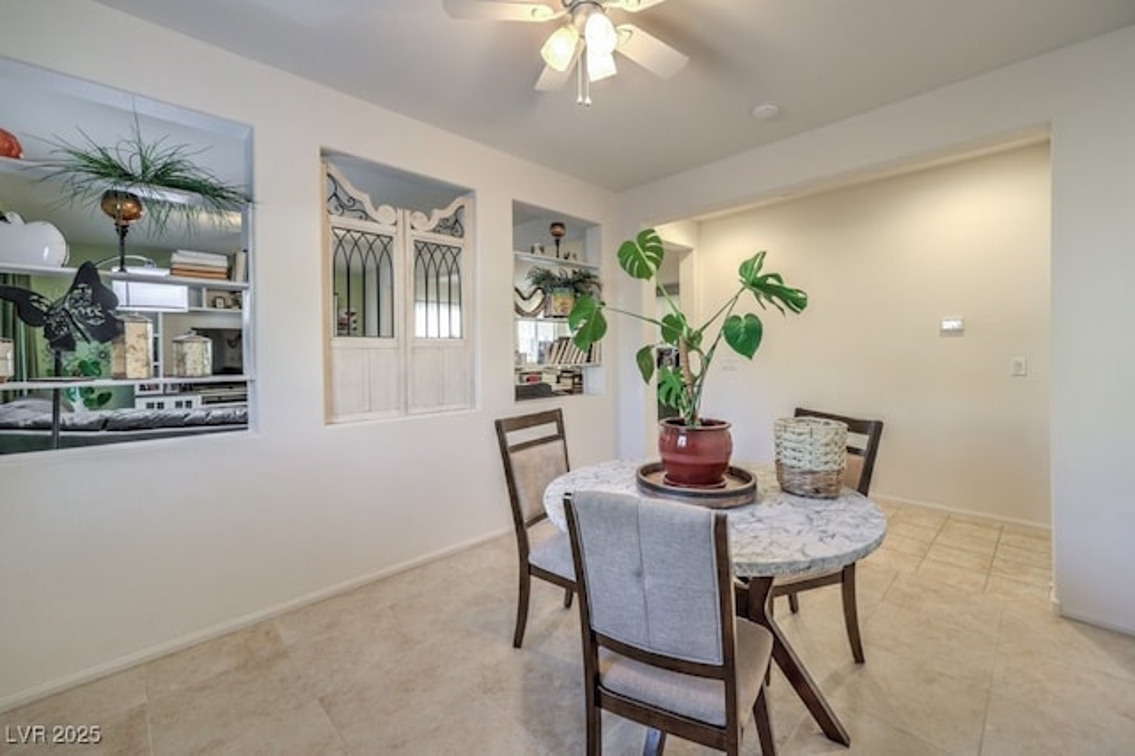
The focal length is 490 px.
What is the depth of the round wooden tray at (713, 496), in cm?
153.1
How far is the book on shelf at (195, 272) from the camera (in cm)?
207.8
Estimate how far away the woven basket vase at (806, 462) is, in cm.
156.2
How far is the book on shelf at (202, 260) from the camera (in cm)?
208.2
